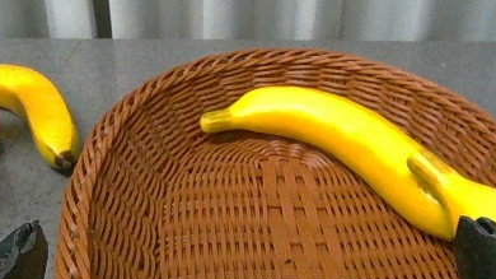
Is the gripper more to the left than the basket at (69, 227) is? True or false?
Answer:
False.
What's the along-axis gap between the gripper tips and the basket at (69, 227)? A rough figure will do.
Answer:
About 11 cm.
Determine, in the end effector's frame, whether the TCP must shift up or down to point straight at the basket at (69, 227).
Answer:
Down.
